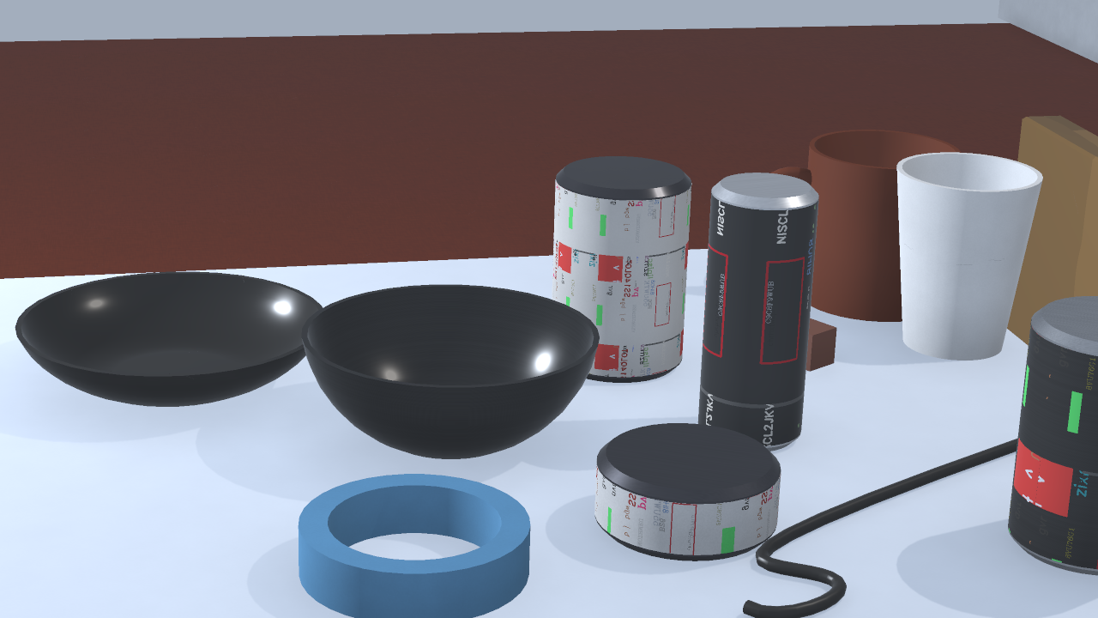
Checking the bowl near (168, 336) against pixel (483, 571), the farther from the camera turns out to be the bowl near (168, 336).
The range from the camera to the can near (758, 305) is 40 inches.
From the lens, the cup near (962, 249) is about 46 inches away.
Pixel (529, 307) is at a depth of 44 inches.
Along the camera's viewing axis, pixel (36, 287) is 50 inches out.
